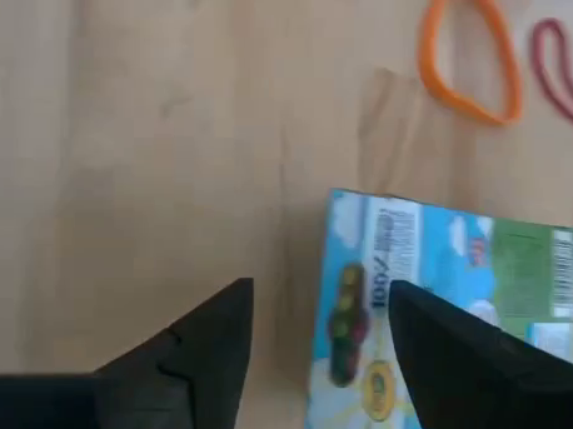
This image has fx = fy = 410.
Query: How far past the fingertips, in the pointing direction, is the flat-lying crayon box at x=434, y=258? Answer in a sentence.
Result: The flat-lying crayon box at x=434, y=258 is 0.012 meters ahead.
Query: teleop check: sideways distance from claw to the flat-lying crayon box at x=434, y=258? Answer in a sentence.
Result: My estimate is 0.032 meters right.
